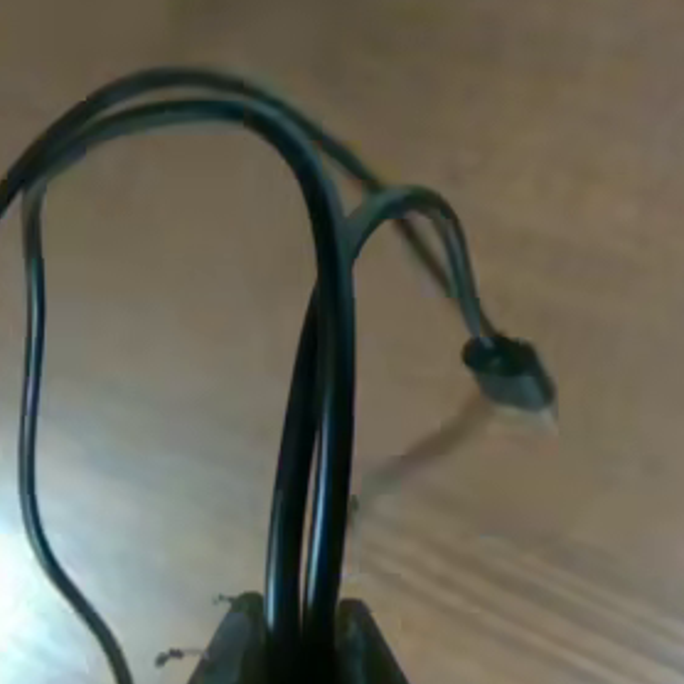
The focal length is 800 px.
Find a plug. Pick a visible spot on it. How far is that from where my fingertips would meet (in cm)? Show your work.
Where the fingertips would meet: pixel (313, 637), depth ≈ 9.5 cm
Plug: pixel (515, 385), depth ≈ 32.8 cm
Ahead = object depth - fingertip depth = 32.8 - 9.5 = 23.3 cm
Right of the fingertips ≈ 8.2 cm
Down from the fingertips ≈ -1.8 cm
Distance = √(ahead² + right² + down²) = √(23.3² + 8.2² + (-1.8)²) = 24.8 cm
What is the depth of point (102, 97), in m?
0.407
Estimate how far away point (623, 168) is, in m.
0.315
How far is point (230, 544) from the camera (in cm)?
37.3
